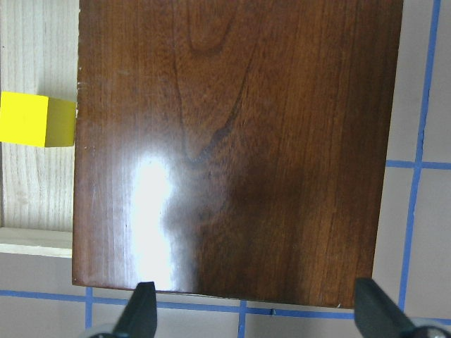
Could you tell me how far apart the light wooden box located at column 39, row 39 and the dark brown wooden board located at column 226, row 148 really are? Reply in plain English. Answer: They're about 10.0 inches apart.
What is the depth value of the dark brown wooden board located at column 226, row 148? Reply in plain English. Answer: Close to 10.5 inches.
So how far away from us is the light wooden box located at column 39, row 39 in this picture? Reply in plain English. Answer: Approximately 13.8 inches.
